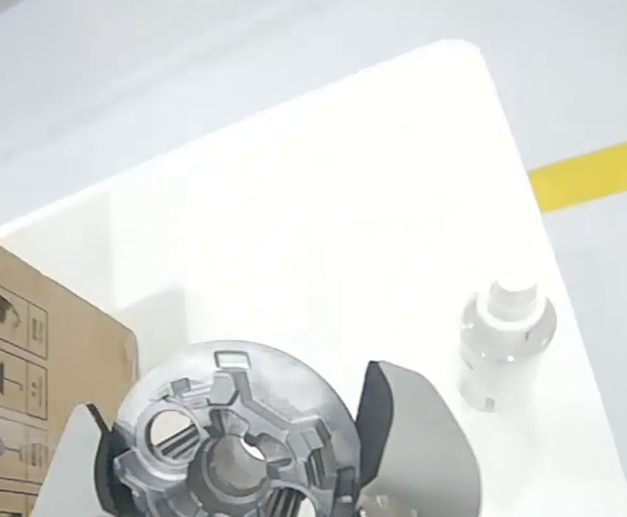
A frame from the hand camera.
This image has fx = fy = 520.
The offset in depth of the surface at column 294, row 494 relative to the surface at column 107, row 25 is -160 centimeters.
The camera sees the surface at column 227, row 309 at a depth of 39 centimeters.
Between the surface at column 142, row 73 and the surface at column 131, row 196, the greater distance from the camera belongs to the surface at column 142, row 73.
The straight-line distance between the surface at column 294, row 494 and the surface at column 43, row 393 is 23 centimeters.
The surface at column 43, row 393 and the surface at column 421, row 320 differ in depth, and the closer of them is the surface at column 43, row 393.
